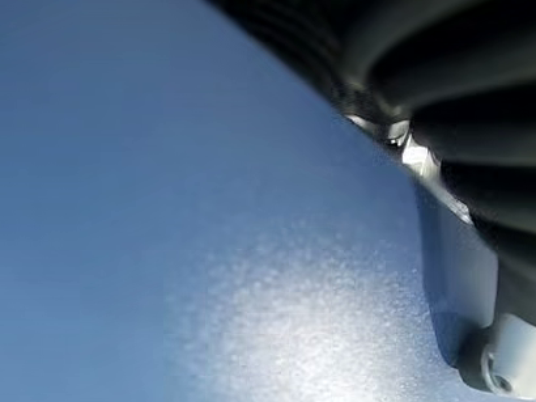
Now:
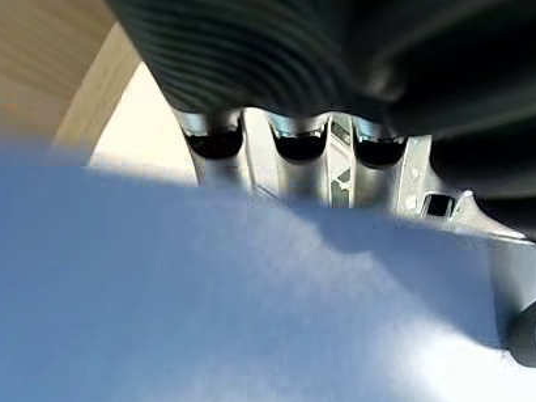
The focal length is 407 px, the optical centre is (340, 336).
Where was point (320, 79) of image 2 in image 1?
on the gripper
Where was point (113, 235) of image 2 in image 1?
out of view
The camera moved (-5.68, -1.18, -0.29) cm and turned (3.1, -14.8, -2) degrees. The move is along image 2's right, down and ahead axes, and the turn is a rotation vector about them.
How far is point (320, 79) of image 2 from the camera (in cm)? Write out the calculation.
Same point in image 1: it moves with the camera, so can't triangulate
Depth: about 5.8 cm
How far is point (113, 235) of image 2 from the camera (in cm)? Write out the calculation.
Same point in image 1: out of view, so can't triangulate
Depth: about 6.0 cm
